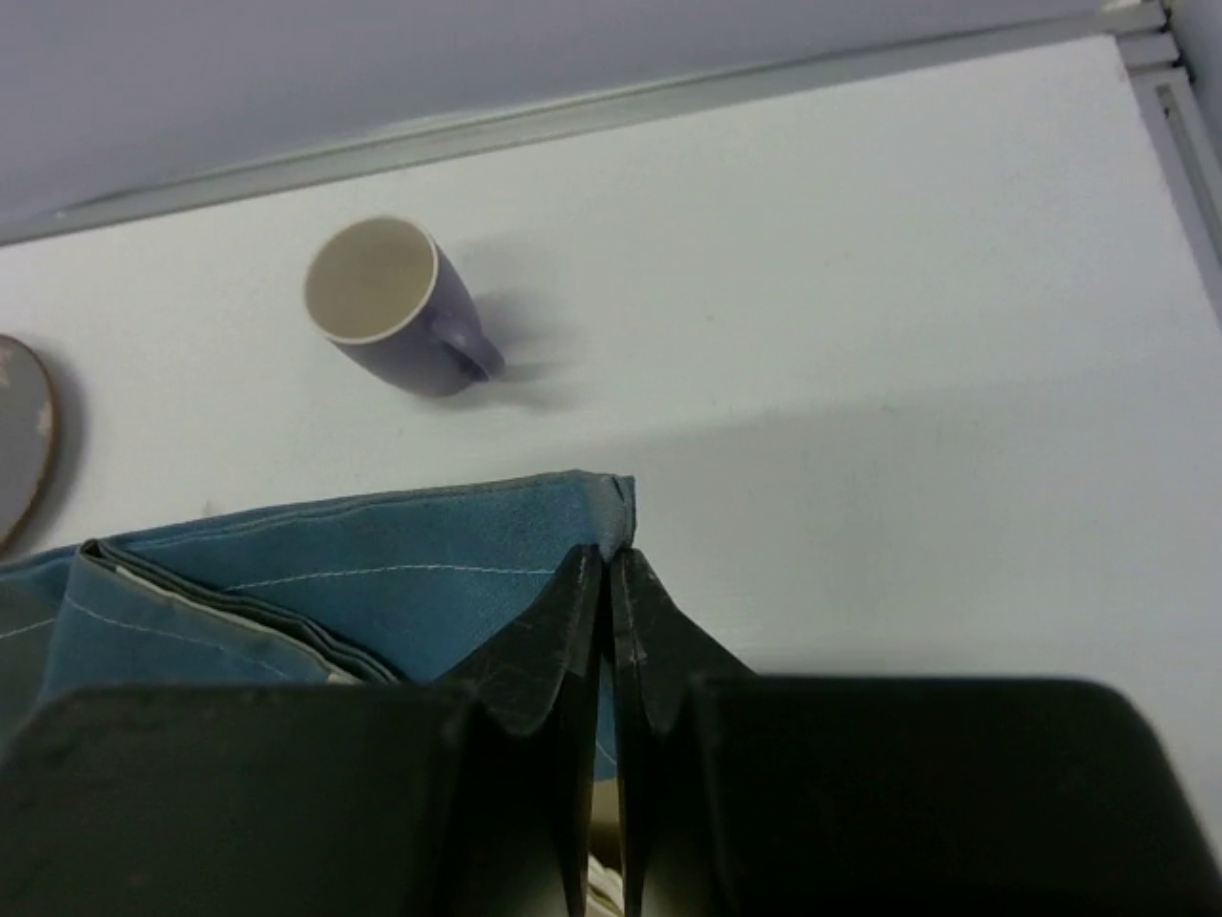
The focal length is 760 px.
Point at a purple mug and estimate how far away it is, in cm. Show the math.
Position in the image: (388, 297)
Edges: (342, 233), (448, 392)
Span in the image = √((448 - 342)² + (392 - 233)²) = 191 px
Actual span ≈ 11.0 cm
Distance from the camera = focal length × actual span / span in the image = 760 × 11.0 / 191 = 43.8 cm
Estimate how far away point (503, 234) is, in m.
0.52
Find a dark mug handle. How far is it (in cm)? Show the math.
Position in the image: (455, 333)
Edges: (438, 313), (495, 373)
Span in the image = √((495 - 438)² + (373 - 313)²) = 83 px
Actual span ≈ 4.4 cm
Distance from the camera = focal length × actual span / span in the image = 760 × 4.4 / 83 = 40.3 cm
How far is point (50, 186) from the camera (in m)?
0.62
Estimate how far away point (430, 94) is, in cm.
55.3
